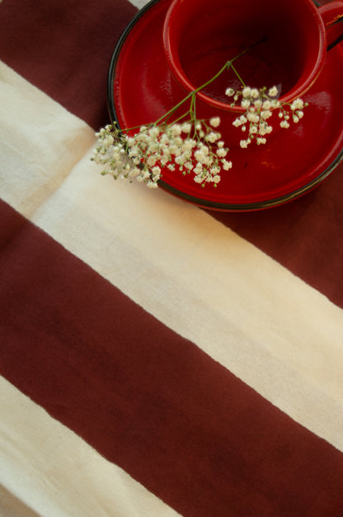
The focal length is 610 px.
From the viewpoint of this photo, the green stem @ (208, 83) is 0.32 m away.
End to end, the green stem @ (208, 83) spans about 0.07 m.
